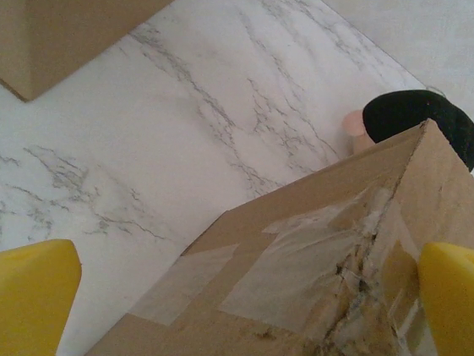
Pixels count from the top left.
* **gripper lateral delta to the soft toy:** right by 0.127 m
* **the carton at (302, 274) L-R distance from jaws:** right by 0.016 m
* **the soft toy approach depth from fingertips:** 0.205 m
